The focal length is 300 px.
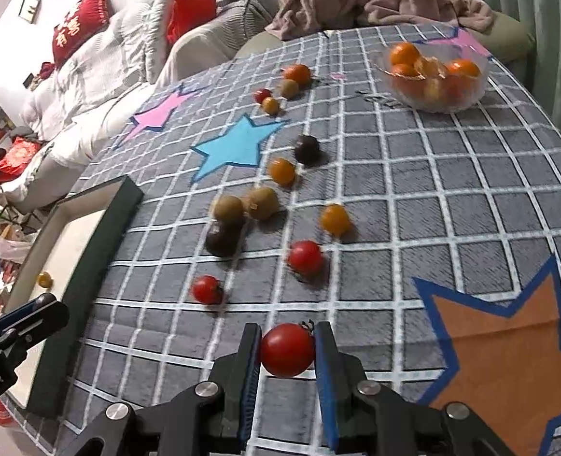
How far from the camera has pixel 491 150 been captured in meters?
0.204

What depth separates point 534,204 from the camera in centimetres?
15.9

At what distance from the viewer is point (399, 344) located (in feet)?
0.468

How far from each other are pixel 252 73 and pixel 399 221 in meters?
0.430

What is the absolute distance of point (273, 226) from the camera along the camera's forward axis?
230 mm

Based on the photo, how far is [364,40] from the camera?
451 mm

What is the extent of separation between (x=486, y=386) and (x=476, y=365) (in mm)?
13

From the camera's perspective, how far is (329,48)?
46.5 cm

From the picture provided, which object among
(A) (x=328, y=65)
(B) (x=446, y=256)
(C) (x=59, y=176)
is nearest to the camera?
(B) (x=446, y=256)

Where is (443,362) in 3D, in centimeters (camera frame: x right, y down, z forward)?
(8.6, 6.8, 12.7)

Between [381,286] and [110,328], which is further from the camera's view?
[110,328]

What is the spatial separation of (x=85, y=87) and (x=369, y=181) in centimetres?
227.9

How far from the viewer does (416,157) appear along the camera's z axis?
0.745ft

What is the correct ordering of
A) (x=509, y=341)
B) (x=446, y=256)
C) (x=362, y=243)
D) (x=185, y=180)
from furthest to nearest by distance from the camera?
(x=185, y=180)
(x=362, y=243)
(x=446, y=256)
(x=509, y=341)

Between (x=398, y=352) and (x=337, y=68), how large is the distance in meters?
0.395

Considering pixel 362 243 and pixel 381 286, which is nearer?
pixel 381 286

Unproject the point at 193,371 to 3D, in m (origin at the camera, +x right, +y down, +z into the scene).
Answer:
(-0.058, 0.093, 0.172)

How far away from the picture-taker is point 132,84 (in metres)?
1.514

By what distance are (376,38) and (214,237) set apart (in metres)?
0.477

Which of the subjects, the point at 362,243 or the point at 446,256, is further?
the point at 362,243

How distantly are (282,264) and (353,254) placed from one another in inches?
1.94

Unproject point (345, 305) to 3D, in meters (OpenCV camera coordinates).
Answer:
(0.039, 0.045, 0.168)

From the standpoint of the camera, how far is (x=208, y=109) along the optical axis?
1.445 feet
